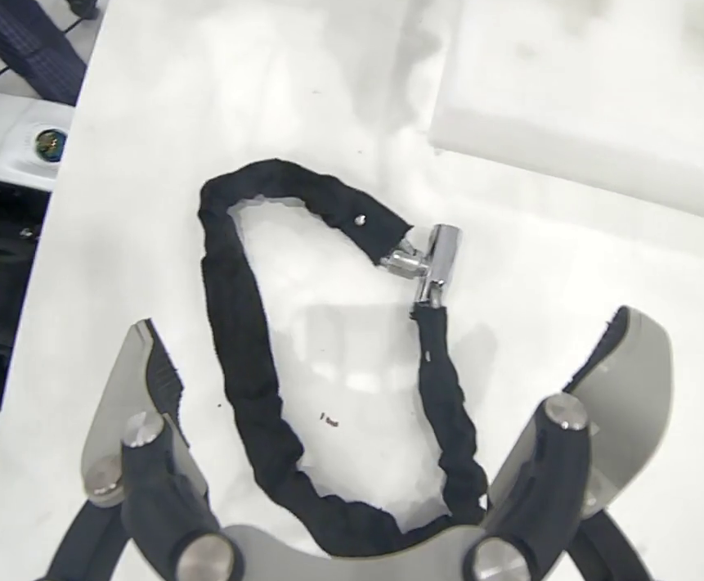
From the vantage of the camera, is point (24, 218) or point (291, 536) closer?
point (291, 536)

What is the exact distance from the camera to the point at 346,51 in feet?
0.85

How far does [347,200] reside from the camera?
0.23m

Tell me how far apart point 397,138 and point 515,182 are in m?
0.08

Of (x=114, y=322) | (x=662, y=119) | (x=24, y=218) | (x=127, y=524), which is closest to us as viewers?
(x=127, y=524)

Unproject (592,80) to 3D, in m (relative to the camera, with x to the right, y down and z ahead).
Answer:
(0.135, -0.119, 0.213)

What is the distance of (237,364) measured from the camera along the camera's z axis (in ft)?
0.73

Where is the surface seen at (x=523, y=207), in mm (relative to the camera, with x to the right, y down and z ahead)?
(108, -53, 246)

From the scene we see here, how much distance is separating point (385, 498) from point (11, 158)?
0.68 metres

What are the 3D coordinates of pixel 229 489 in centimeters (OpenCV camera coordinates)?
(-7.7, 12.3, 23.7)

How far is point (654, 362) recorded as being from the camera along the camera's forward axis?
8.1 centimetres

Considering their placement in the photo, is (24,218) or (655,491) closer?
(655,491)

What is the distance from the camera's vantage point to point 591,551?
7.4 centimetres

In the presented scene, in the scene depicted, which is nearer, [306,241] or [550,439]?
[550,439]

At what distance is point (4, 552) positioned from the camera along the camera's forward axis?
0.783ft

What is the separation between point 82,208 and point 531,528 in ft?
0.98

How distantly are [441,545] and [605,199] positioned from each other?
25.7 cm

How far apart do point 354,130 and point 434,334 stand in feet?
0.46

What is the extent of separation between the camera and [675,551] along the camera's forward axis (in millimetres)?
221

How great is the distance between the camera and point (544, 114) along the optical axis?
8.23 inches

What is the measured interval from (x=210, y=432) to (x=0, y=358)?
0.54 metres

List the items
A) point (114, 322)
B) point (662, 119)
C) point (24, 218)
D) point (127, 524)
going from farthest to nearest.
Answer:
point (24, 218)
point (114, 322)
point (662, 119)
point (127, 524)

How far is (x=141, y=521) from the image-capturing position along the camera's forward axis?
0.220ft
